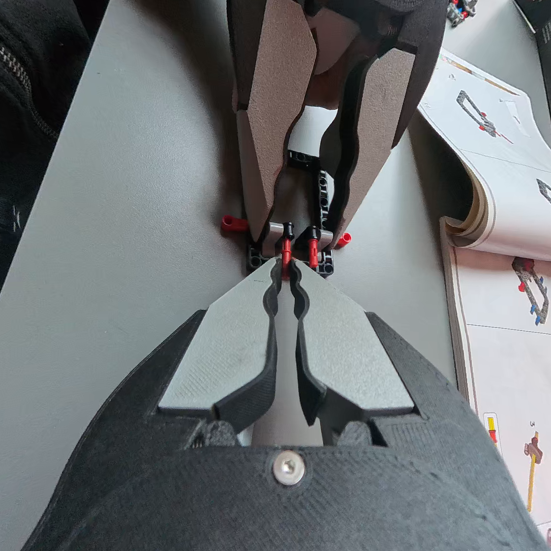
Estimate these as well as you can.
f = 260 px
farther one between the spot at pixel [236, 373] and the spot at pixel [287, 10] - the spot at pixel [287, 10]
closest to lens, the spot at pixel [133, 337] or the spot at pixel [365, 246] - the spot at pixel [133, 337]
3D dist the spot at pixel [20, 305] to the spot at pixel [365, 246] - 19.7 centimeters
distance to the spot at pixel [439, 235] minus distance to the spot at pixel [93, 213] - 7.6 centimeters
